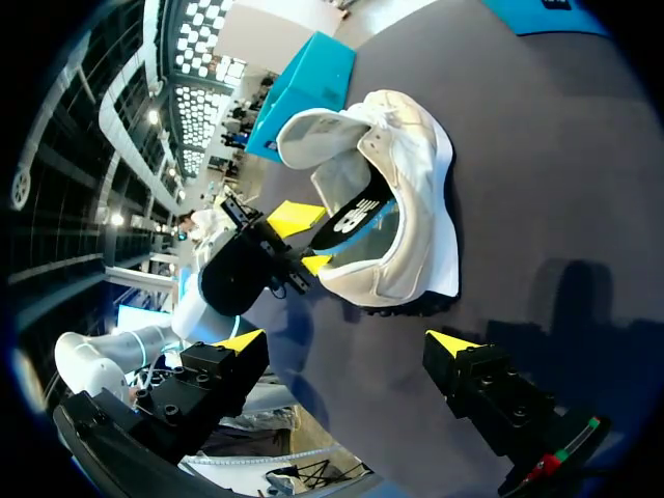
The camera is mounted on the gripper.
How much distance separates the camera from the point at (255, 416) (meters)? Close to 1.719m.
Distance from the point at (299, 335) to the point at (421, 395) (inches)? 11.3in or so.
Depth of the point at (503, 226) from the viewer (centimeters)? 15.9cm.
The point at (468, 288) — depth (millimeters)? 181mm or so.
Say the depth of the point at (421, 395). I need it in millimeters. Maybe 192mm.
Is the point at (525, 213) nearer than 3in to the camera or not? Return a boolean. false
